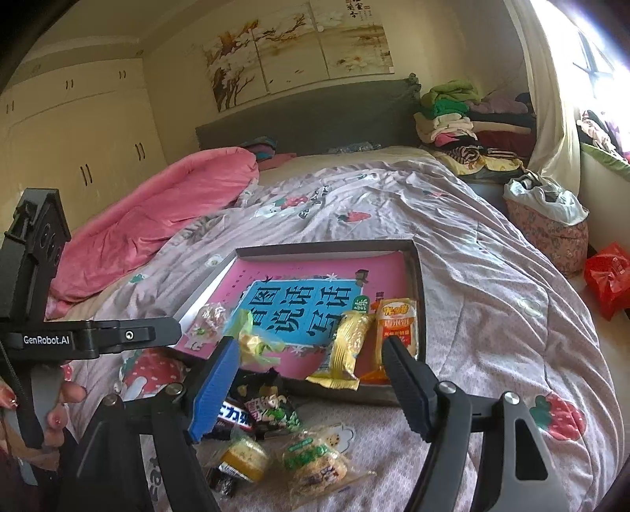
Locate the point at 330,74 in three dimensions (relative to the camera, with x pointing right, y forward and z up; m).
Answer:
(0.164, 1.621, 1.821)

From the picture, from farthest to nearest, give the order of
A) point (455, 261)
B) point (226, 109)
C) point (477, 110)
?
1. point (226, 109)
2. point (477, 110)
3. point (455, 261)

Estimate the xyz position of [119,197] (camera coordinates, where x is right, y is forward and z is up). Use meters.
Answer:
(-2.033, 1.839, 0.826)

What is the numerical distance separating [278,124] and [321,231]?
192.1cm

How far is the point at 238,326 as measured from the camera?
275 mm

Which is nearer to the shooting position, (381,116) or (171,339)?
(171,339)

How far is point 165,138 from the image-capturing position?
87.66 inches

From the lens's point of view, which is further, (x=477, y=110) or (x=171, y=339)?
(x=477, y=110)

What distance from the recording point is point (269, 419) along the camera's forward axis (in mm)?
171

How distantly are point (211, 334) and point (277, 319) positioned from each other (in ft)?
0.274

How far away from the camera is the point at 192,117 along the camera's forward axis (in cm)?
206.2

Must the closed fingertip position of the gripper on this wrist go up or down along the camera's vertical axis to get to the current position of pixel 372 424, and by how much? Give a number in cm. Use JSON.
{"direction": "down", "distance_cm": 8.7}

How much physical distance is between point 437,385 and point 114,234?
2.961 feet

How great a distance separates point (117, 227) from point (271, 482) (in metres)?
0.859

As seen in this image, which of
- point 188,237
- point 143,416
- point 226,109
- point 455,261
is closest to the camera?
point 143,416

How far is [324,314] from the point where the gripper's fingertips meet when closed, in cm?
15.5

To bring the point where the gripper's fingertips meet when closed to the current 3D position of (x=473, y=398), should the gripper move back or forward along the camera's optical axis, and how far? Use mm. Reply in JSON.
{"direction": "back", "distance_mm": 62}

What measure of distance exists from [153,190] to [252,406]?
0.912 metres

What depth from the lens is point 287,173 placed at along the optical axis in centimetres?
126.9

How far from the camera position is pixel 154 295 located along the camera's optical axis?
393 mm

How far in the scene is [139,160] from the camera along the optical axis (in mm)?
2021

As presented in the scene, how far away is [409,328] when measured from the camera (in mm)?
203

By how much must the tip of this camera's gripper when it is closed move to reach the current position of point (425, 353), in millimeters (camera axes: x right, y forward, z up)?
(90, 45, -27)

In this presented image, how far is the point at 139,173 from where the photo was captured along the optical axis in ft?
6.740

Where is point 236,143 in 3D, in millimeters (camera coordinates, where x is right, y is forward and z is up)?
(-755, 2067, 1309)

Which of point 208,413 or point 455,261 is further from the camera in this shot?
point 455,261

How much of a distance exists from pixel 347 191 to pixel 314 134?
5.053 feet
